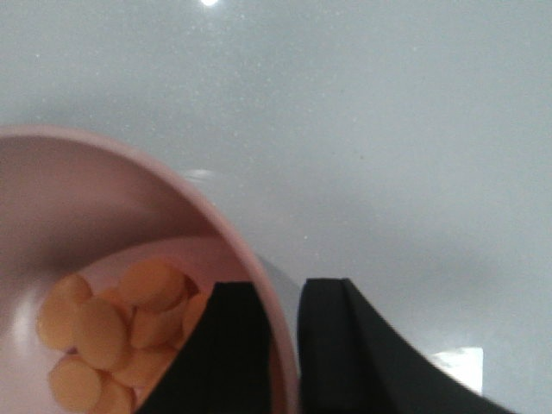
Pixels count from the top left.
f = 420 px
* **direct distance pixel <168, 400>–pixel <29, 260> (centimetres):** 10.3
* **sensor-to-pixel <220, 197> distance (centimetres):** 15.5
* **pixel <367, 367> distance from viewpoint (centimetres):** 7.7
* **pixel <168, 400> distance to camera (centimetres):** 6.9
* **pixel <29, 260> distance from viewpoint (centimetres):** 14.7
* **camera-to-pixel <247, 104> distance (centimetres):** 15.5
